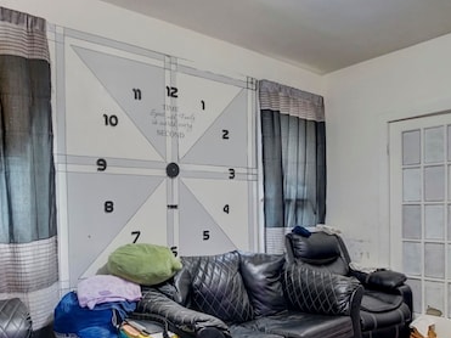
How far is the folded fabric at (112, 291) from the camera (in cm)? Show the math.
Edges: (76, 294), (140, 286)
True size ≈ 38.3 cm
Apparent size = √((140 - 76)² + (294 - 286)²) = 64 px
Focal length ≈ 380 px
Distance from the camera = focal length · true size / apparent size = 380 · 38.3 / 64 = 227.4 cm
